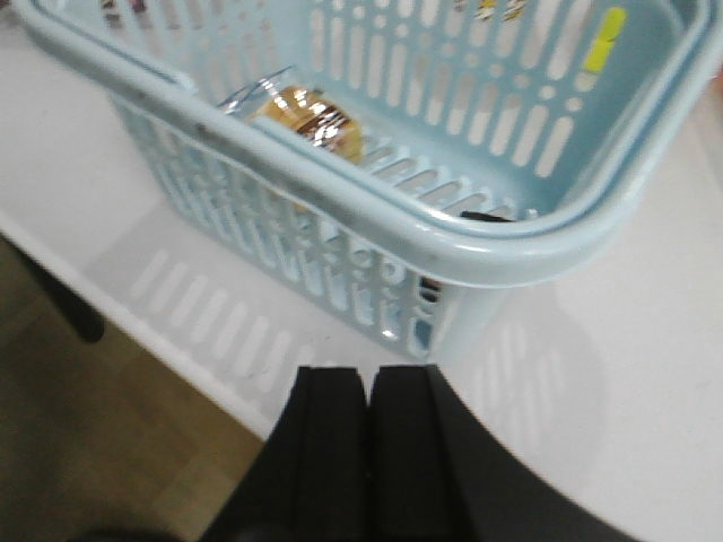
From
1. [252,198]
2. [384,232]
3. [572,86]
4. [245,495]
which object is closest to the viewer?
[245,495]

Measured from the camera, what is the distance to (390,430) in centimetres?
9.2

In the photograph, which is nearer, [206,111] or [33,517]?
[206,111]

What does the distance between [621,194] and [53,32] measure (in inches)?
10.05

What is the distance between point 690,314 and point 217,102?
1.224ft

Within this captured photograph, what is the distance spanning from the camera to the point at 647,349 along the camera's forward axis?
1.187ft

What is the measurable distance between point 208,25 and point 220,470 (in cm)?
94.4

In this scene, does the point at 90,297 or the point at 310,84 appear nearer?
the point at 90,297

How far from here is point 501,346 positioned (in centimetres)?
36.5

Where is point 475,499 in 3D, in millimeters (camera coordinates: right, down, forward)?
(14, 31, 72)

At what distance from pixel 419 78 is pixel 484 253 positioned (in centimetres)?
30.5

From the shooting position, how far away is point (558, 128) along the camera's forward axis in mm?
421

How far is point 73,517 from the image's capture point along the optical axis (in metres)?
1.068

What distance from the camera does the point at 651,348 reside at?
1.188ft

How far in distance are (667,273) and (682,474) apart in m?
0.138

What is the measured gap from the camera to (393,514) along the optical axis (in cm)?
7.4

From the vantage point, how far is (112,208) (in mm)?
438

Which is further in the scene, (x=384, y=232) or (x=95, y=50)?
(x=95, y=50)

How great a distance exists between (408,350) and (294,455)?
0.267 meters

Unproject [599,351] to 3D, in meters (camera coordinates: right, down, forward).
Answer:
(0.152, 0.060, 0.362)

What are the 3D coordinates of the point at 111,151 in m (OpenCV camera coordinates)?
(-0.216, -0.091, 0.472)

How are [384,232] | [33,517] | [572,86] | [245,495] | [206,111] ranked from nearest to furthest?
[245,495] → [384,232] → [206,111] → [572,86] → [33,517]

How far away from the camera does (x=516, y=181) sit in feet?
1.398
